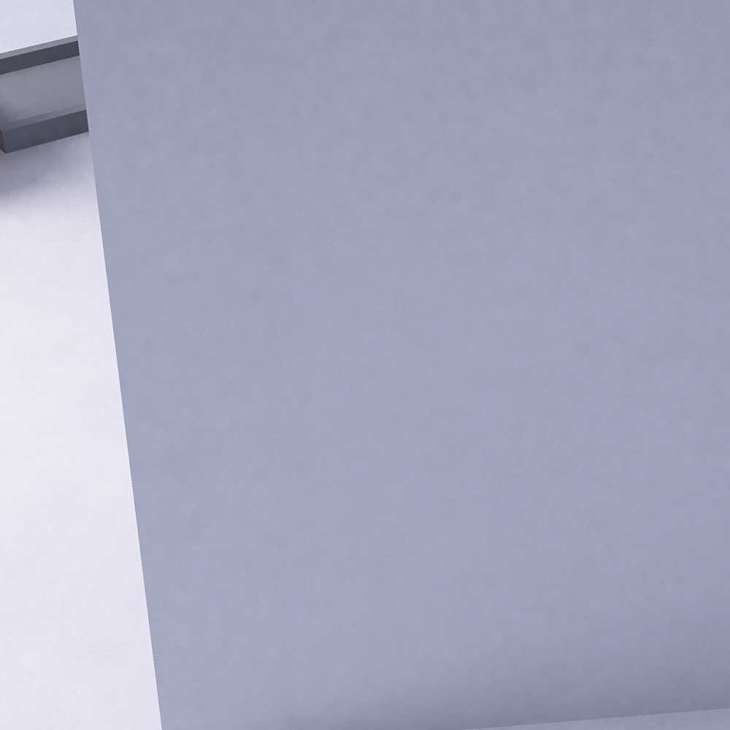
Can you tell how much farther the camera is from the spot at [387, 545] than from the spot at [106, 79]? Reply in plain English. Something like 67 mm.
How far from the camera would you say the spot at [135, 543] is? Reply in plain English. Close to 462 mm.
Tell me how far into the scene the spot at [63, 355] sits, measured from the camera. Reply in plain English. Its depth is about 550 mm.
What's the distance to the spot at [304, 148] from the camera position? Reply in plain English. I'd estimate 307 mm.
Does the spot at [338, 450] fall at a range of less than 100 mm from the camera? nope
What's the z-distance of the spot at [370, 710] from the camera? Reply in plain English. Somewhere near 390 mm.
